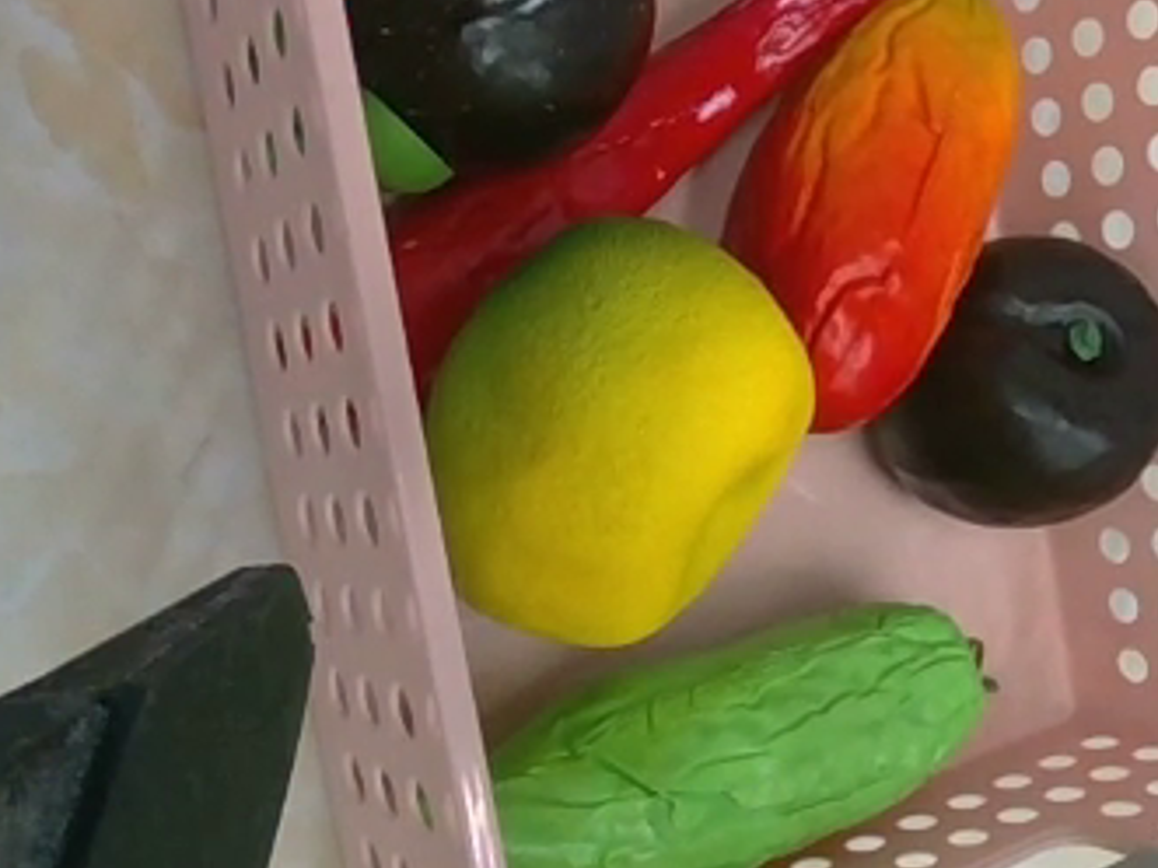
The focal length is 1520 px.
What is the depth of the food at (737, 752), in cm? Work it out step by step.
Real span ≈ 3.9 cm
Endpoints: (700, 655), (777, 854)
Apparent span = √((777 - 700)² + (854 - 655)²) = 213 px
Depth = focal length × real span / apparent span = 1520 × 3.9 / 213 = 27.8 cm
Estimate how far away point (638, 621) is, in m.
0.253
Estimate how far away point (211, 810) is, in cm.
12.3
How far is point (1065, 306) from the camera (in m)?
0.315
